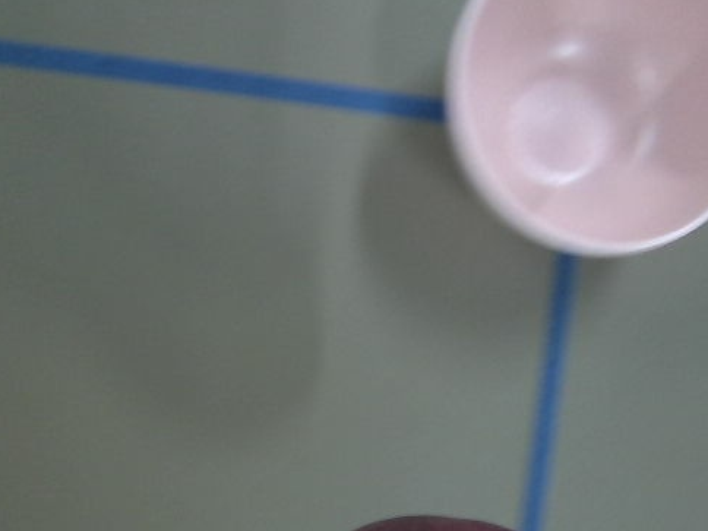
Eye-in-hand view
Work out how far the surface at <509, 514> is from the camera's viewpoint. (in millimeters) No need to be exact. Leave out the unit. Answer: 308
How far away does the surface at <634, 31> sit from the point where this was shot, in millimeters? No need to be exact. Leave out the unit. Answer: 300
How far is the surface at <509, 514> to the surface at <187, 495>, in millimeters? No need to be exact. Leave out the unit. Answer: 146
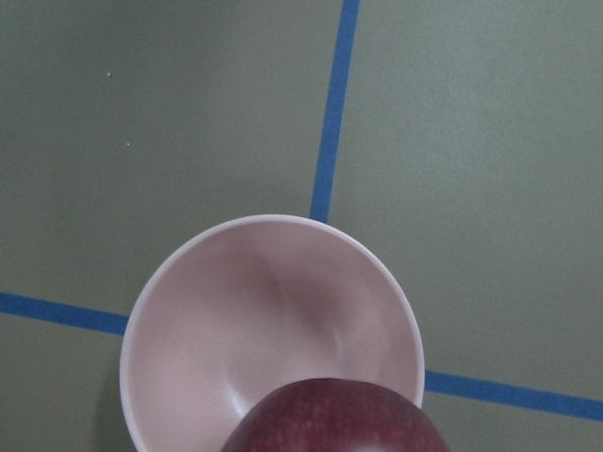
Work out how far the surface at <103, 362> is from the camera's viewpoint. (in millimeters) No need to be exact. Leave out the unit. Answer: 232
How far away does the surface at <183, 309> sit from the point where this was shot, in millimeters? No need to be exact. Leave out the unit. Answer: 212
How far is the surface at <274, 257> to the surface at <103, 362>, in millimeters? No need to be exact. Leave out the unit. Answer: 103
